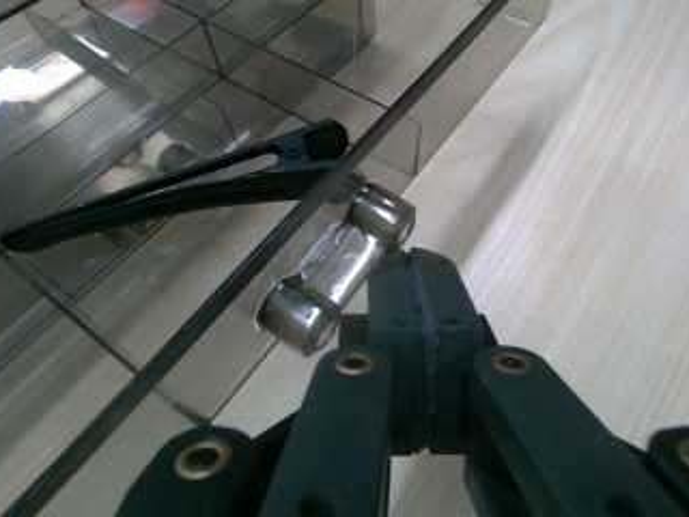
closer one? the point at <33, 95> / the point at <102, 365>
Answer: The point at <102, 365>.
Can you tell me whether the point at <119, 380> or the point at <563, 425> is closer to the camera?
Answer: The point at <563, 425>.
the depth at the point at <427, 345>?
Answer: 0.075 metres.
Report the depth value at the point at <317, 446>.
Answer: 0.054 metres.
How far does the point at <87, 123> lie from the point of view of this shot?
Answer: 0.179 metres.
